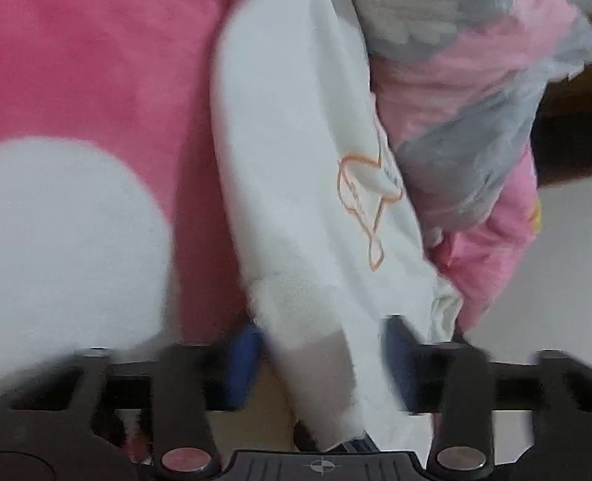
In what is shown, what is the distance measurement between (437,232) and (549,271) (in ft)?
4.07

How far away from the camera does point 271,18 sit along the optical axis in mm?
240

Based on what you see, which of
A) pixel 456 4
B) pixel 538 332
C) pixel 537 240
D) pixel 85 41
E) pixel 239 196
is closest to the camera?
pixel 85 41

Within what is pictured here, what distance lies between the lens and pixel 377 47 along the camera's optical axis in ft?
1.66

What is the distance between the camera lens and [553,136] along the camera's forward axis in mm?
2378

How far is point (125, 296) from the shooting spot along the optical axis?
12.9 cm

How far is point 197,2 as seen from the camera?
7.66 inches

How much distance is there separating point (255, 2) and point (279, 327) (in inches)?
6.93

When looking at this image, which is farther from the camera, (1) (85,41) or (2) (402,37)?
(2) (402,37)

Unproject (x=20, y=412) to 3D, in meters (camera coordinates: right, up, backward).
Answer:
(-0.048, -0.031, -0.067)

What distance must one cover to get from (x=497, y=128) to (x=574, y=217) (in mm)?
1635

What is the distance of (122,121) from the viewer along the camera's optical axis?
0.14m

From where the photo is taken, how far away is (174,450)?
6.5cm

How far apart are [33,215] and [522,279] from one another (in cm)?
203.1

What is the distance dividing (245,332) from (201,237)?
62 millimetres

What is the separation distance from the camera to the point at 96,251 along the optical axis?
0.12 meters

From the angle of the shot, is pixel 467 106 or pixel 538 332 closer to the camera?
pixel 467 106

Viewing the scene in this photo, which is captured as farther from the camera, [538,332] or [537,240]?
[537,240]

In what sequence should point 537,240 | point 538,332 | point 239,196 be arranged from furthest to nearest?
point 537,240 → point 538,332 → point 239,196

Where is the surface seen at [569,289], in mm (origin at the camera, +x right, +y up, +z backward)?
(1131, -219, -1698)

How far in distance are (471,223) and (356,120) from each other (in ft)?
1.44

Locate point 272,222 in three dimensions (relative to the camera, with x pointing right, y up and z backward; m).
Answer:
(-0.009, 0.007, -0.170)

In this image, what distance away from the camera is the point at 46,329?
10.0 centimetres
